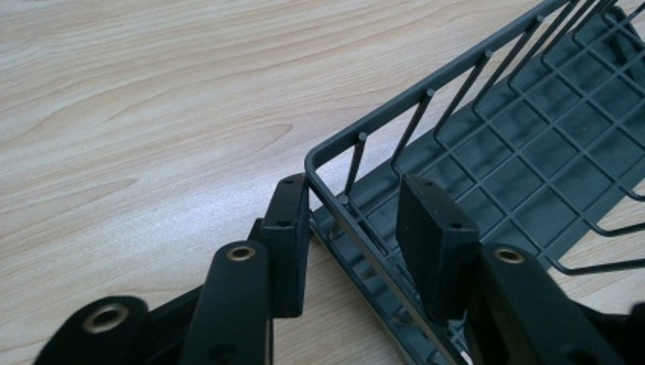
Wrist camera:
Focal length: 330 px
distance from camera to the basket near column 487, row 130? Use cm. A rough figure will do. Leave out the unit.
21
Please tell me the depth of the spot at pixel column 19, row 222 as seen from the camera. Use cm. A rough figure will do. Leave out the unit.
18
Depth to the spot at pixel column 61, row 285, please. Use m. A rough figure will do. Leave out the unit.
0.17
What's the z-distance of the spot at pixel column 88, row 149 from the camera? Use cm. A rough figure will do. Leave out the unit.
20
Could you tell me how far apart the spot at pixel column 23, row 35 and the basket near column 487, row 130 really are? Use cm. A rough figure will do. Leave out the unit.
32
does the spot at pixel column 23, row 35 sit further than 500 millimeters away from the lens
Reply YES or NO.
NO
